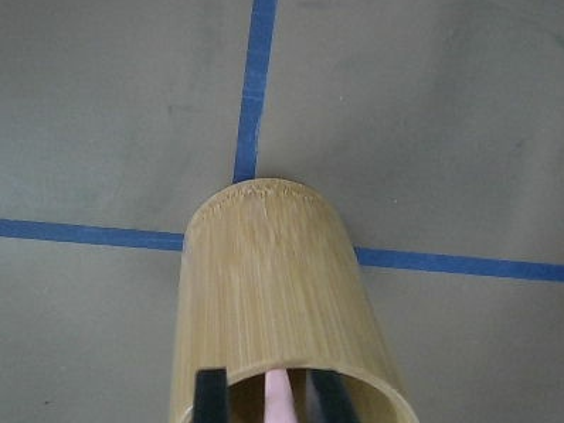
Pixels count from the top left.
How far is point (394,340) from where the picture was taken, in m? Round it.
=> 0.36 metres.
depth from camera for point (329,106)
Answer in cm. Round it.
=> 29 centimetres.
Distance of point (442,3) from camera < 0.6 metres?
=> Yes.
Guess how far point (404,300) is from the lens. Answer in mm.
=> 346 millimetres.
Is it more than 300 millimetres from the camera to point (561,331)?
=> Yes.
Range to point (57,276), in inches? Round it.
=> 13 inches.
